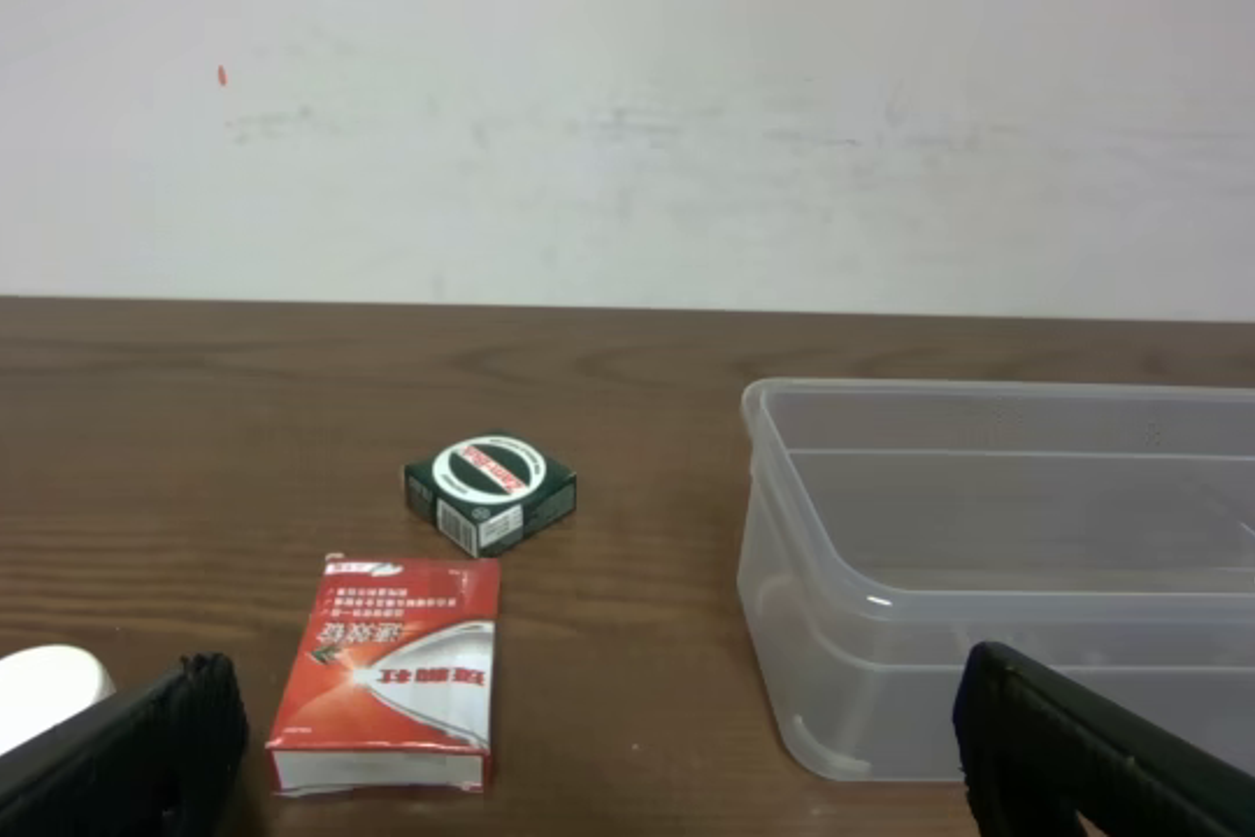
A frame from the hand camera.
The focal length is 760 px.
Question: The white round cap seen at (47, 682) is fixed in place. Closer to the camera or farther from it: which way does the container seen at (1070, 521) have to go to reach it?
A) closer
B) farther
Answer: A

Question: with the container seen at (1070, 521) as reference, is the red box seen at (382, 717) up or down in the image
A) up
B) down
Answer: B

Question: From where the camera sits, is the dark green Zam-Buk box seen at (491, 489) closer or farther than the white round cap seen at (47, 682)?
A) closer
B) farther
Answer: B

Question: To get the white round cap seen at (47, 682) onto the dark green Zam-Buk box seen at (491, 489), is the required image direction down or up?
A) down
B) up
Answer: B

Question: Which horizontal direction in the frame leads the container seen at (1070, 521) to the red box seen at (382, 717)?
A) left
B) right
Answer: A

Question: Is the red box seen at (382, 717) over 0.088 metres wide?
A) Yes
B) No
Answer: B

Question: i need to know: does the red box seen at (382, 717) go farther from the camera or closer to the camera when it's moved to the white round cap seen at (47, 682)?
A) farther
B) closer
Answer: B

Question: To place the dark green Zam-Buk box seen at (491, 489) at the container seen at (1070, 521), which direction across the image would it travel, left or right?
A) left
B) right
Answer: B

